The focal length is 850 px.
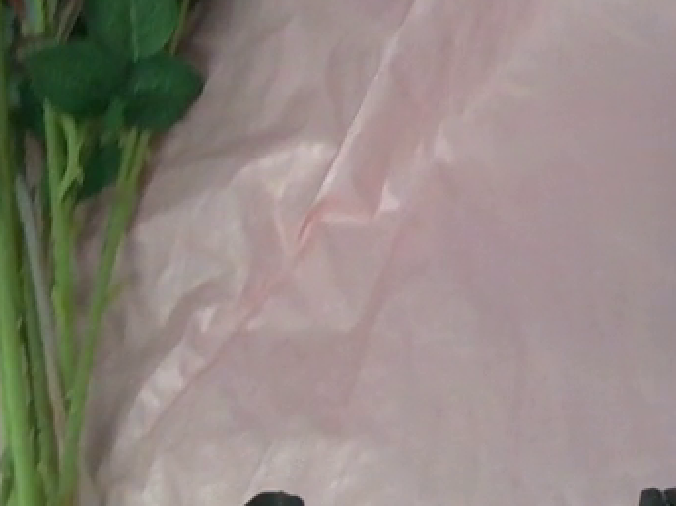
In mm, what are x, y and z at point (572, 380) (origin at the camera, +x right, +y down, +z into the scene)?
(75, 41, 262)

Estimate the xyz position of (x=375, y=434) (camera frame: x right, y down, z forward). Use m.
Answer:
(0.014, 0.061, 0.289)

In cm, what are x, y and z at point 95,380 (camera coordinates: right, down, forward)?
(-9.4, 5.1, 35.5)

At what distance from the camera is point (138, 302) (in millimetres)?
358

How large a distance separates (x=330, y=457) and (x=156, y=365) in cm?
8.7

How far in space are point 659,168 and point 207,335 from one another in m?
0.179

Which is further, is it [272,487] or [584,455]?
[272,487]

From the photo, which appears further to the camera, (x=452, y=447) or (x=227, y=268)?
(x=227, y=268)

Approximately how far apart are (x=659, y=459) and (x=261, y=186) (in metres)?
0.183

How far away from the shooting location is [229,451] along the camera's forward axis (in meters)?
0.313

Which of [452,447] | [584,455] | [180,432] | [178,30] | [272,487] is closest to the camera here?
[584,455]

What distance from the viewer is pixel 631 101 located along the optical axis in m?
0.286

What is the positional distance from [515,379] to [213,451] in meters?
0.115

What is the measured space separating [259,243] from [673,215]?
15.7cm

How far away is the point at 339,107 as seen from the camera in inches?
13.15

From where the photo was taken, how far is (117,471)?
333mm

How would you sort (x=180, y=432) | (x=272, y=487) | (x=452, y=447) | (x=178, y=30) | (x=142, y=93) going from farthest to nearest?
(x=178, y=30)
(x=142, y=93)
(x=180, y=432)
(x=272, y=487)
(x=452, y=447)

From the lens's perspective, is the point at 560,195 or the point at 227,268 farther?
the point at 227,268

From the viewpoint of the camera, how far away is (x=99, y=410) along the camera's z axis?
349 millimetres

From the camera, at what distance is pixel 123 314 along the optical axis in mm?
361

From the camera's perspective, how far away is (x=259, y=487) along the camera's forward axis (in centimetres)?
30.2

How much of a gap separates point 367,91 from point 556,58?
0.234 feet

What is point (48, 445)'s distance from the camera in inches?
13.28
